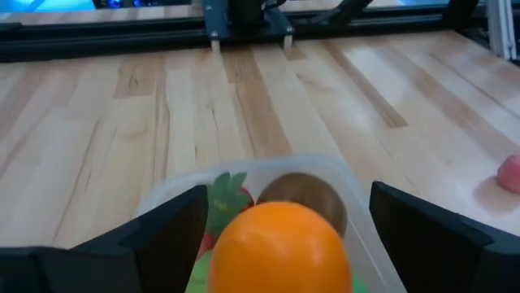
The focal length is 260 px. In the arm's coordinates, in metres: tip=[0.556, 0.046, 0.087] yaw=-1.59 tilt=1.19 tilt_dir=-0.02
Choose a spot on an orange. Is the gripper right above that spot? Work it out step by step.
Orange: pixel (280, 247)
Spot straight below the gripper: (279, 280)
Gap right in the image ≈ -0.004 m
Gap up in the image ≈ -0.028 m (as if seen from straight overhead; perspective puts the point's pixel above the landing spot)
Image right, in the arm's axes = (cos(yaw), sin(yaw)) = (cos(-1.59), sin(-1.59)) = (-0.019, -1.000)
Image up, in the arm's axes = (-sin(yaw), cos(yaw)) = (1.000, -0.019)
Move = gap right × image right + gap up × image up = -0.004 × (-0.019, -1.000) + (-0.028) × (1.000, -0.019) = (-0.028, 0.005) m
New position = tip + move = (0.556, 0.046) + (-0.028, 0.005) = (0.528, 0.051) m
Distance to move = √((-0.028)² + 0.005²) = 0.028 m
Lined up (within 0.02 m)? 0.028 ≥ 0.02, so no
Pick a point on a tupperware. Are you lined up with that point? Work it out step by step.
Tupperware: pixel (349, 183)
Spot straight below the gripper: (279, 280)
Gap right in the image ≈ 0.063 m
Gap up in the image ≈ 0.077 m
Image right, in the arm's axes = (cos(yaw), sin(yaw)) = (cos(-1.59), sin(-1.59)) = (-0.019, -1.000)
Image up, in the arm's axes = (-sin(yaw), cos(yaw)) = (1.000, -0.019)
Move = gap right × image right + gap up × image up = 0.063 × (-0.019, -1.000) + 0.077 × (1.000, -0.019) = (0.076, -0.064) m
New position = tip + move = (0.556, 0.046) + (0.076, -0.064) = (0.632, -0.018) m
Distance to move = √(0.076² + (-0.064)²) = 0.099 m
Lined up (within 0.02 m)? 0.099 ≥ 0.02, so no
